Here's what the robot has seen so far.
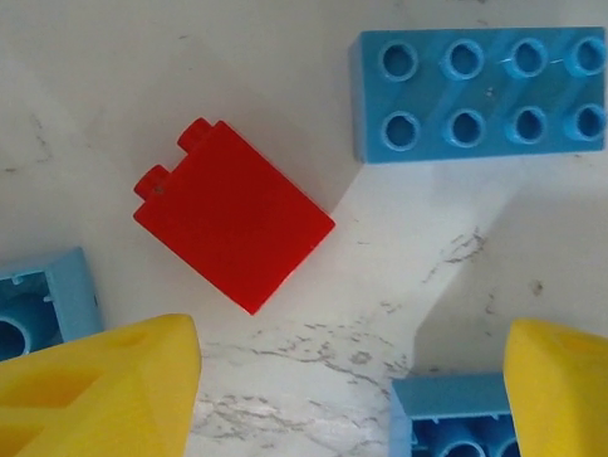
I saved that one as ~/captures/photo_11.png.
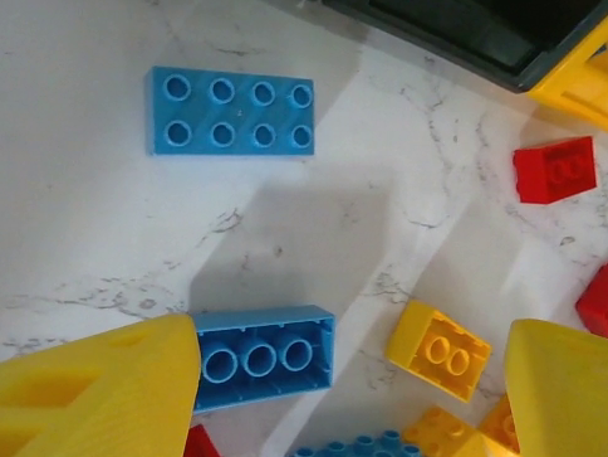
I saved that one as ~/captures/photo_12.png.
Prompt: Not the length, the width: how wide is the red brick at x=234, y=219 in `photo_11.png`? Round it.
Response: roughly 4 centimeters

